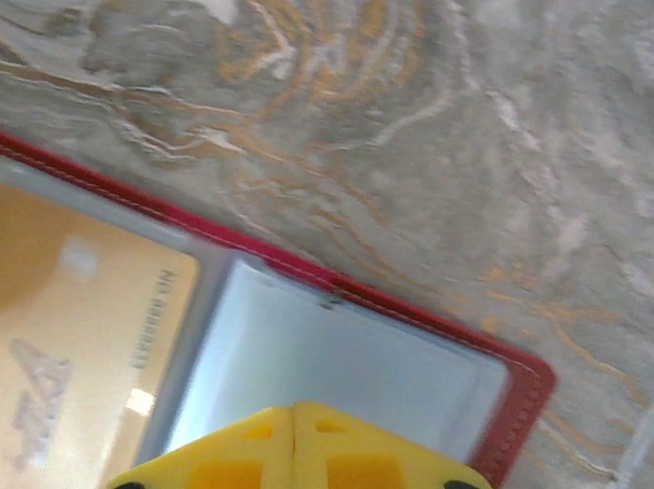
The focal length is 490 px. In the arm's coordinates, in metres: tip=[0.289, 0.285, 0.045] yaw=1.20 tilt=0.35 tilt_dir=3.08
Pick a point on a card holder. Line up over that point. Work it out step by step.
Card holder: pixel (118, 326)
Spot straight below the gripper: (303, 383)
Gap right in the picture ~ -0.042 m
Gap up in the picture ~ 0.015 m
Picture right, in the arm's axes = (cos(yaw), sin(yaw)) = (cos(1.20), sin(1.20)) = (0.362, 0.932)
Picture up, in the arm's axes = (-sin(yaw), cos(yaw)) = (-0.932, 0.362)
Move = gap right * picture right + gap up * picture up = -0.042 * (0.362, 0.932) + 0.015 * (-0.932, 0.362) = (-0.029, -0.034) m
Target = tip + move = (0.289, 0.285) + (-0.029, -0.034) = (0.260, 0.251) m
Length of the move = sqrt((-0.029)**2 + (-0.034)**2) = 0.045 m
Lined up before moving (within 0.02 m)? 0.045 >= 0.02, so no
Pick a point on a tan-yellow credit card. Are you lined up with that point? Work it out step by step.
Tan-yellow credit card: pixel (69, 306)
Spot straight below the gripper: (303, 383)
Gap right in the picture ~ -0.054 m
Gap up in the picture ~ 0.020 m
Picture right, in the arm's axes = (cos(yaw), sin(yaw)) = (cos(1.20), sin(1.20)) = (0.362, 0.932)
Picture up, in the arm's axes = (-sin(yaw), cos(yaw)) = (-0.932, 0.362)
Move = gap right * picture right + gap up * picture up = -0.054 * (0.362, 0.932) + 0.020 * (-0.932, 0.362) = (-0.038, -0.043) m
Target = tip + move = (0.289, 0.285) + (-0.038, -0.043) = (0.251, 0.242) m
Length of the move = sqrt((-0.038)**2 + (-0.043)**2) = 0.057 m
Lined up (within 0.02 m)? 0.057 >= 0.02, so no
